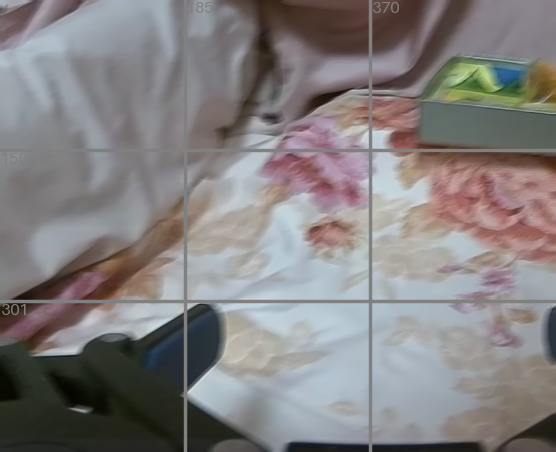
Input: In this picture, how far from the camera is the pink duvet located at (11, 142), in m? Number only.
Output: 0.269
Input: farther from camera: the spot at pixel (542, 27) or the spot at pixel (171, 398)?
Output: spot at pixel (542, 27)
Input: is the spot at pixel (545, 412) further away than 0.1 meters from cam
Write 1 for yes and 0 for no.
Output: 1
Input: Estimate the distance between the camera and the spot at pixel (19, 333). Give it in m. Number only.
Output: 0.276
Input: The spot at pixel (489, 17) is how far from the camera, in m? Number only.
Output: 0.611
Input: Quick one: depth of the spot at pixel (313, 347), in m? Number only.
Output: 0.284
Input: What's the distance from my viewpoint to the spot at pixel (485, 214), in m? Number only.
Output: 0.383
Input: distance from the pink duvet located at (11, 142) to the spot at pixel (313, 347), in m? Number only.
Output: 0.217
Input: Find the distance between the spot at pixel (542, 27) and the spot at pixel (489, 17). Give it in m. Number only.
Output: 0.078
